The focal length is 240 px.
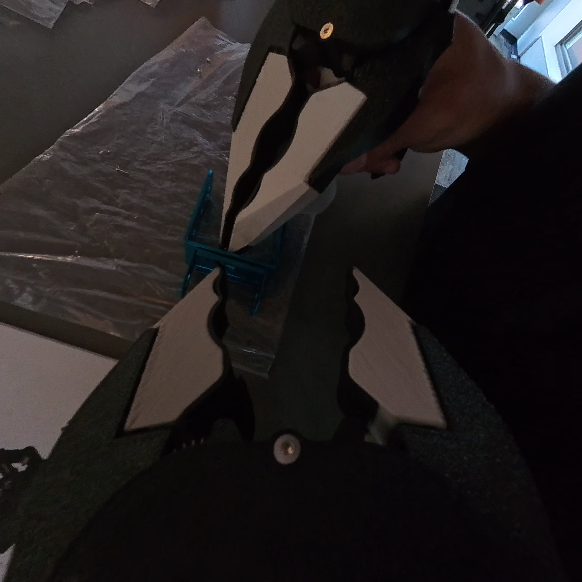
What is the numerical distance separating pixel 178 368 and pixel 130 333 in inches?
3.17

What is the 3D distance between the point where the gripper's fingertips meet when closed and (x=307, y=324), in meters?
0.04

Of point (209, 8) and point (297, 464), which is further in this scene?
point (209, 8)

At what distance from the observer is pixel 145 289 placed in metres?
0.14

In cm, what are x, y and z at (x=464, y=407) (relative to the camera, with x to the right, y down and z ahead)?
(4.5, 3.0, 6.4)

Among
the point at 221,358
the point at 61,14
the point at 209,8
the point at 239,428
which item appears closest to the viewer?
the point at 221,358

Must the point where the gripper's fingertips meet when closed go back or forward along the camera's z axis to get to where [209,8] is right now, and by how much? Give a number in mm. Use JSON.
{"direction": "forward", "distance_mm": 108}

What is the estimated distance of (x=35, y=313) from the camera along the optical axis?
12.3 centimetres

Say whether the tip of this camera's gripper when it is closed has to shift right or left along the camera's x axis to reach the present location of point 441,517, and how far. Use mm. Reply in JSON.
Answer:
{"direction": "right", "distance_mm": 26}

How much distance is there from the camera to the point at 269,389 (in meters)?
0.15

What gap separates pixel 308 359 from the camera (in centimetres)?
16.3

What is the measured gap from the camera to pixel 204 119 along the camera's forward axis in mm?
204

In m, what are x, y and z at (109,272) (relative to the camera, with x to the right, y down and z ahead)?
(-0.104, -0.010, 0.141)

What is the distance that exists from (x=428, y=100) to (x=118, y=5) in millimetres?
284

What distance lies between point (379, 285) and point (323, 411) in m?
0.11

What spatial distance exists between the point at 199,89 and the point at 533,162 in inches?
10.24

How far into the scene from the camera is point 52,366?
0.386 feet

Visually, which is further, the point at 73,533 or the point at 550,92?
the point at 550,92

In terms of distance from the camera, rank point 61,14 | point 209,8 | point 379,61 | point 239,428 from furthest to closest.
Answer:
1. point 209,8
2. point 61,14
3. point 239,428
4. point 379,61

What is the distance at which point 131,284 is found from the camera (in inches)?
5.61

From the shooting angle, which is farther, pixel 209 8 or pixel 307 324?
pixel 209 8

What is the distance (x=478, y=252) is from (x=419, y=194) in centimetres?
12.6

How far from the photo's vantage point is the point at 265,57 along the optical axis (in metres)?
0.12

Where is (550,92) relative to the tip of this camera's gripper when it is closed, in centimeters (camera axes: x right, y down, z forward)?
(17.6, -12.0, 1.3)

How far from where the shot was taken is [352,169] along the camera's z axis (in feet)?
0.57

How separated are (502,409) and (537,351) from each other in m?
0.04

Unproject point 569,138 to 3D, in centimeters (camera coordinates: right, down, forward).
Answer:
(15.9, -8.7, 14.0)
